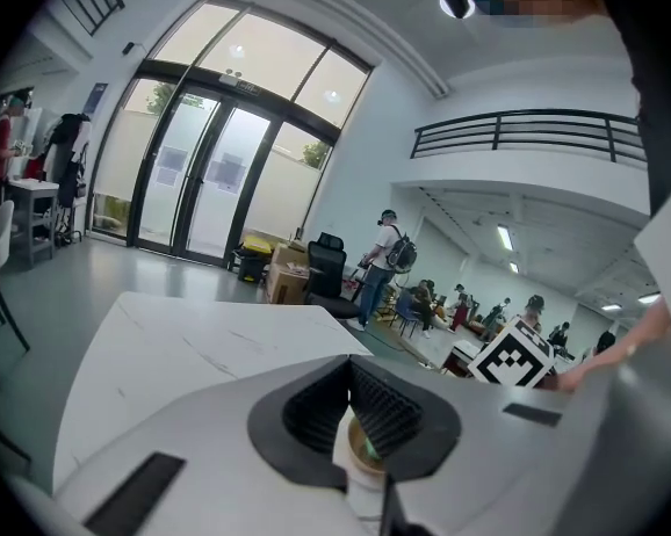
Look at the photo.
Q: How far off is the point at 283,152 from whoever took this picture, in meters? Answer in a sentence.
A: Along the camera's viewing axis, the point at 283,152 is 2.378 meters out.
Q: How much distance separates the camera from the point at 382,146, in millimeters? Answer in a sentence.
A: The point at 382,146 appears at a camera distance of 2652 millimeters.
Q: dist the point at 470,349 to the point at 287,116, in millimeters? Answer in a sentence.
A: The point at 287,116 lies at a distance from the point at 470,349 of about 3995 millimeters.
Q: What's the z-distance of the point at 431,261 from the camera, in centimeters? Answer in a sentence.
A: Looking through the camera, the point at 431,261 is about 424.8 centimeters away.
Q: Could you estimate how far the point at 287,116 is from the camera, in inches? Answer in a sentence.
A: Relative to the camera, the point at 287,116 sits at a depth of 84.3 inches.
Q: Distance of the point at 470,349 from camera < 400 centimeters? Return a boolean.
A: True
